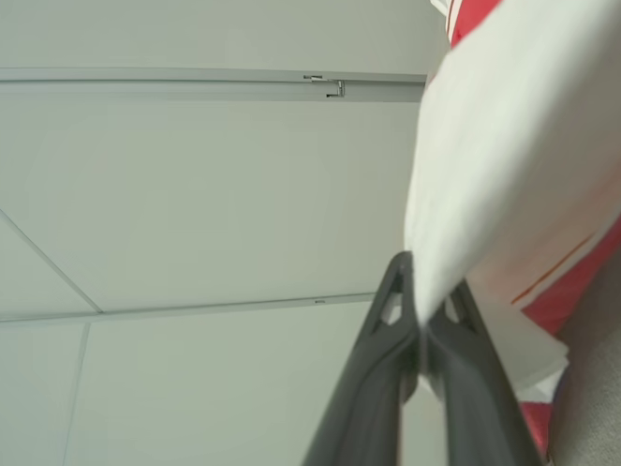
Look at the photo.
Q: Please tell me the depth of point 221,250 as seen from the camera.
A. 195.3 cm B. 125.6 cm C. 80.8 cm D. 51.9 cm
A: B
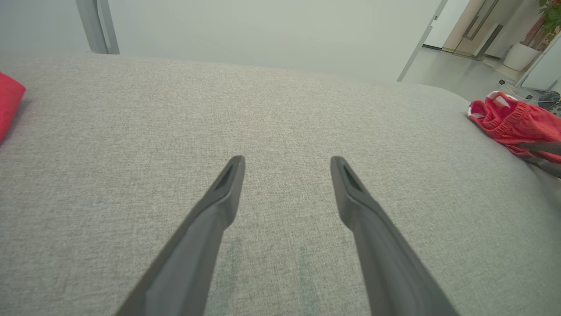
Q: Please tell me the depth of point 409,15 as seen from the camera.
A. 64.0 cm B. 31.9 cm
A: A
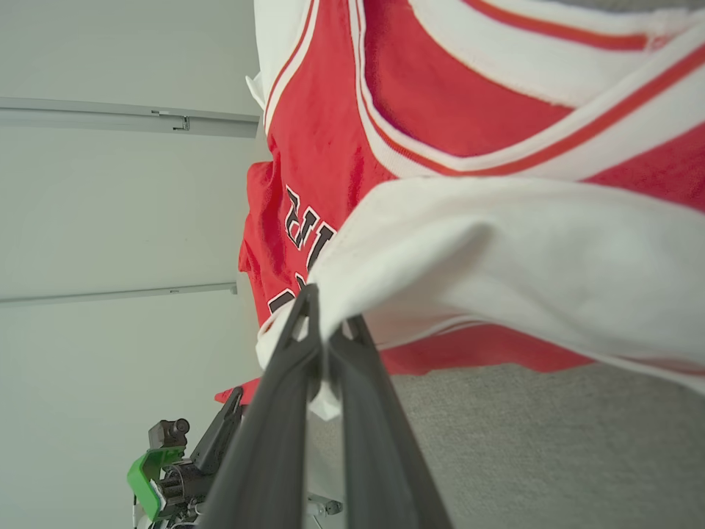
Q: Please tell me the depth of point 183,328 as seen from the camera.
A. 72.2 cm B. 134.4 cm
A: B
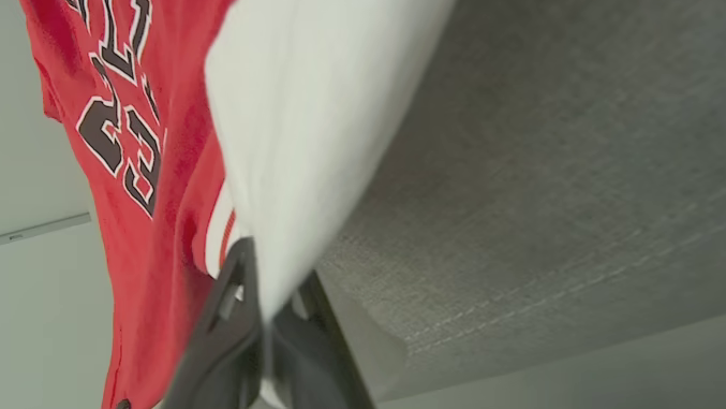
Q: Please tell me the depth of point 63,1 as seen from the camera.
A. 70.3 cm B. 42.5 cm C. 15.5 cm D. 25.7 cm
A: D
